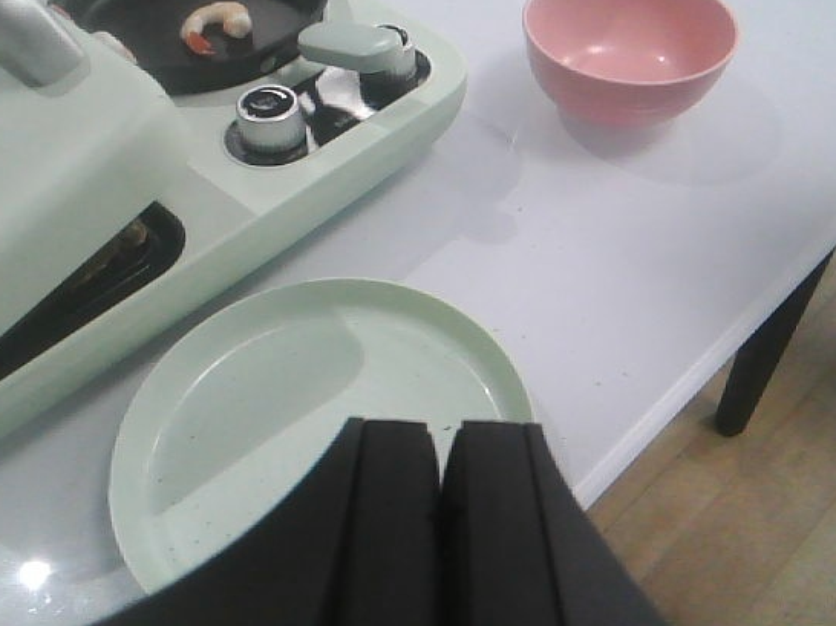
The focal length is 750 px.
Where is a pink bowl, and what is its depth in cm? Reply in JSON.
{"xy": [625, 46], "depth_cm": 53.0}
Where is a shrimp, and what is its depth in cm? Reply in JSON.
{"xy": [231, 16], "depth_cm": 46.1}
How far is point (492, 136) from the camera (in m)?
0.499
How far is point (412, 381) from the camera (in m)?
0.371
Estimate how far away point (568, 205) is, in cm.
45.8
